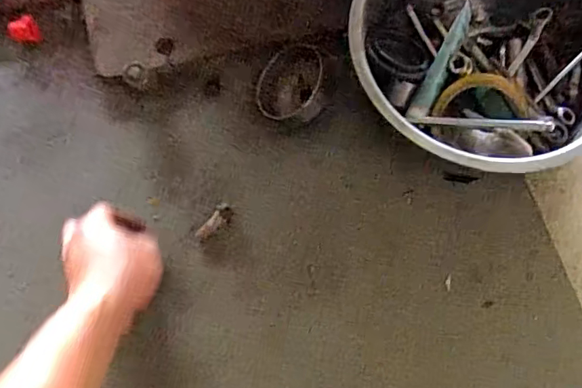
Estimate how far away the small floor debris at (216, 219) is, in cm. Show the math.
Opposite edges: (230, 205), (200, 241)
True size ≈ 4.8 cm
Size in the image = √((230 - 200)² + (241 - 205)²) = 47 px
Focal length ≈ 490 px
Distance = focal length · true size / size in the image = 490 · 4.8 / 47 = 50.0 cm
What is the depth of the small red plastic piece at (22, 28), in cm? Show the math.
Opposite edges: (6, 31), (40, 31)
True size ≈ 3.8 cm
Size in the image = 40 - 6 = 34 px
Distance = focal length · true size / size in the image = 490 · 3.8 / 34 = 54.8 cm
